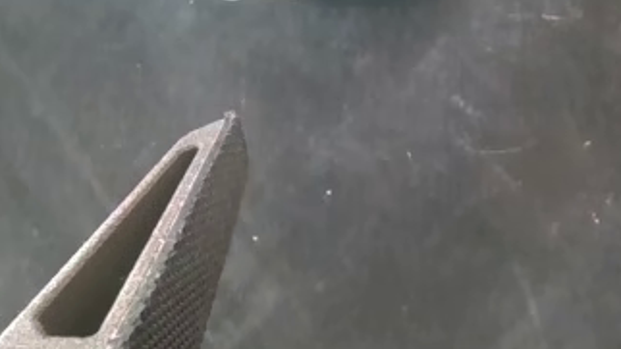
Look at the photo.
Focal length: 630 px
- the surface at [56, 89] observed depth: 374 mm.
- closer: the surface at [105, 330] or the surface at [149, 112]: The surface at [105, 330].
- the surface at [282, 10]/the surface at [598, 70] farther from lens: The surface at [282, 10].
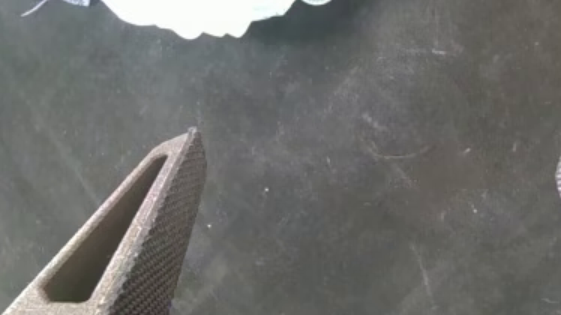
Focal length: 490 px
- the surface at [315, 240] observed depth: 270 mm.
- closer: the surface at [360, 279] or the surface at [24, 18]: The surface at [360, 279].
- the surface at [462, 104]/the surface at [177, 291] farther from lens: The surface at [177, 291].
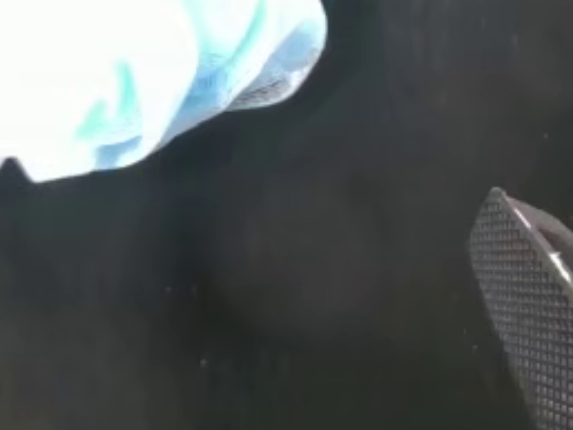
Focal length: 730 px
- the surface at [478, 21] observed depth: 256 mm.
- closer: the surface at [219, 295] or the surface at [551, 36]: The surface at [219, 295].
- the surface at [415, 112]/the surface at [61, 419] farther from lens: The surface at [415, 112].
